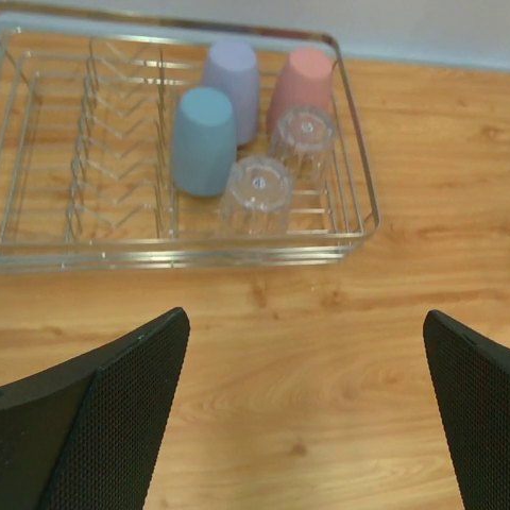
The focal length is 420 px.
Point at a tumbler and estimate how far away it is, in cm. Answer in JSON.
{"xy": [257, 191], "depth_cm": 40.2}
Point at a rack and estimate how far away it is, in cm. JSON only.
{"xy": [57, 159], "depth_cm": 50.0}
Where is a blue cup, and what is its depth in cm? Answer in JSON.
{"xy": [203, 140], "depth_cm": 41.6}
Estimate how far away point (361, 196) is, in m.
0.574
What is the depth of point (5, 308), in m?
0.415
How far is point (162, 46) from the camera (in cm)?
62.2
